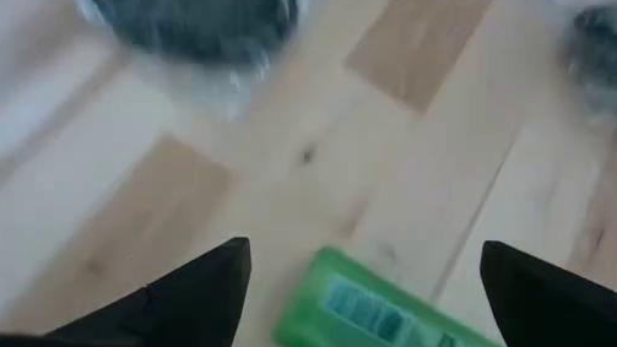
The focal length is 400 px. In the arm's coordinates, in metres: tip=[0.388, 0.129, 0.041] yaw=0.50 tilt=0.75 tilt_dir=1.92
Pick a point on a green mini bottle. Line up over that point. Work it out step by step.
Green mini bottle: pixel (387, 345)
Spot straight below the gripper: (347, 275)
Error right in the image ≈ 0.013 m
Error up in the image ≈ -0.023 m
Image right, in the arm's axes = (cos(yaw), sin(yaw)) = (cos(0.50), sin(0.50)) = (0.878, 0.479)
Image up, in the arm's axes = (-sin(yaw), cos(yaw)) = (-0.479, 0.878)
Move = error right × image right + error up × image up = 0.013 × (0.878, 0.479) + (-0.023) × (-0.479, 0.878) = (0.022, -0.014) m
New position = tip + move = (0.388, 0.129) + (0.022, -0.014) = (0.410, 0.115) m
Distance to move = √(0.022² + (-0.014)²) = 0.026 m
Lined up to begin with (within 0.02 m)? 0.026 ≥ 0.02, so no
